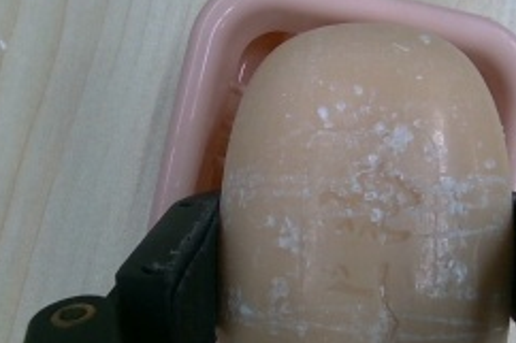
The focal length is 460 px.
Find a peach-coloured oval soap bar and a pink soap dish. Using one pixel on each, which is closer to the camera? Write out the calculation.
Peach-coloured oval soap bar: pixel (367, 188), depth: about 7.5 cm
Pink soap dish: pixel (273, 5), depth: about 11.1 cm
Comparison: 7.5 < 11.1
Answer: peach-coloured oval soap bar
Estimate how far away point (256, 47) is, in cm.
11.9
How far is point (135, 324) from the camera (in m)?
0.068
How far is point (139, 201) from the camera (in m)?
0.138
